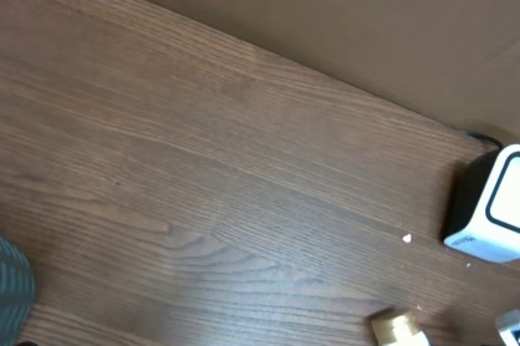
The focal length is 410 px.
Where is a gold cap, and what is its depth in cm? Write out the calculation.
Location: (394, 326)
Endpoints: (375, 333), (413, 317)
Size in the image = sqrt((413 - 375)^2 + (333 - 317)^2) = 41 px
True size: about 4.5 cm
Depth = focal length * true size / size in the image = 410 * 4.5 / 41 = 45.0 cm
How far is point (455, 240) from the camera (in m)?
0.485
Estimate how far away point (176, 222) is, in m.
0.449
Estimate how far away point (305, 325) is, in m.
0.456
